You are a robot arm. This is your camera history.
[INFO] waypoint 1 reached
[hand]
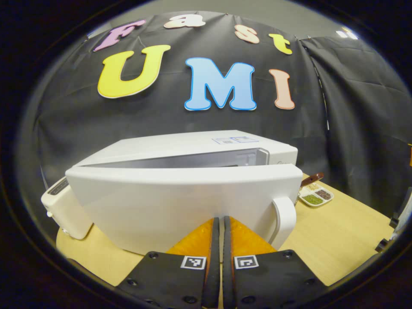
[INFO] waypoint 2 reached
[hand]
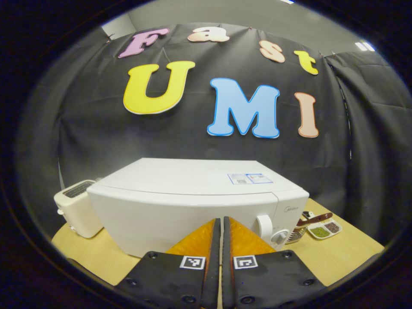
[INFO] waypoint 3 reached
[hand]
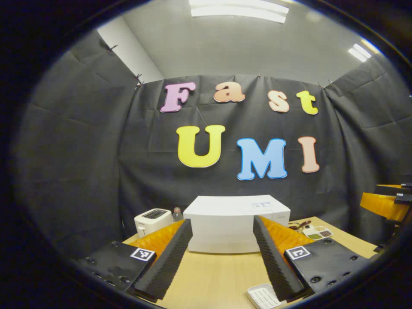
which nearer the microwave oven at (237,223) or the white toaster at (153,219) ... The microwave oven
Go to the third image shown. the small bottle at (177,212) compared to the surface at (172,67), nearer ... The small bottle at (177,212)
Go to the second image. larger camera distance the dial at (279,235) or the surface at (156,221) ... The dial at (279,235)
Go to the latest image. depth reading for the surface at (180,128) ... 104.0 centimetres
